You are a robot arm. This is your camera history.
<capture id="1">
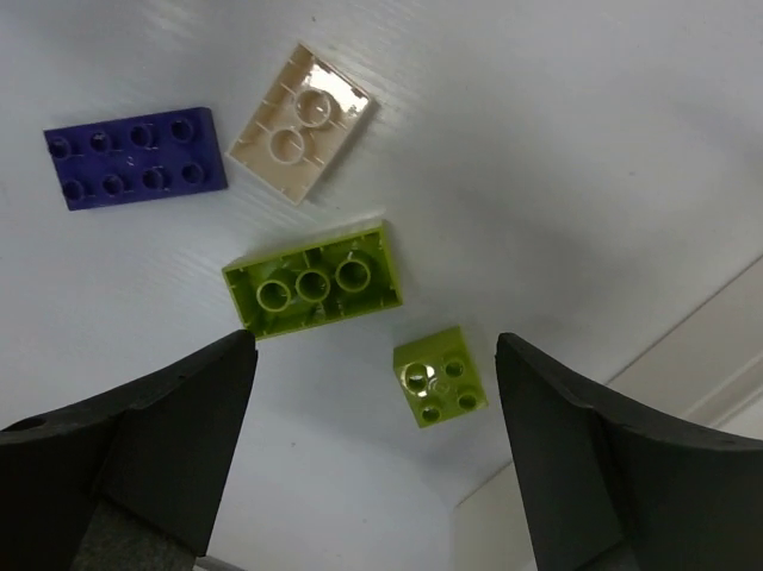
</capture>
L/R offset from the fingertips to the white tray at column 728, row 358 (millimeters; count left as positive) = -129
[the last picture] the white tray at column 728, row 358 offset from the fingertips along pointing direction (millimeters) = 7
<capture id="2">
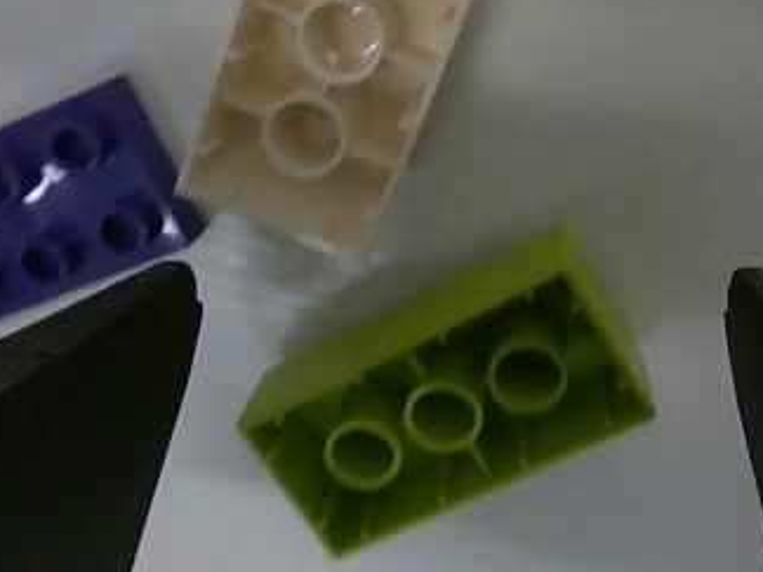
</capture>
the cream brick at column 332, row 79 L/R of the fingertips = left
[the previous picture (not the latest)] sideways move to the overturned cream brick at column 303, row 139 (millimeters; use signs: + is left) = +26
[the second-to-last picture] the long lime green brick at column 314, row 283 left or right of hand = left
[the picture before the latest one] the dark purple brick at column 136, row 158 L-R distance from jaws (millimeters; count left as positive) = +93
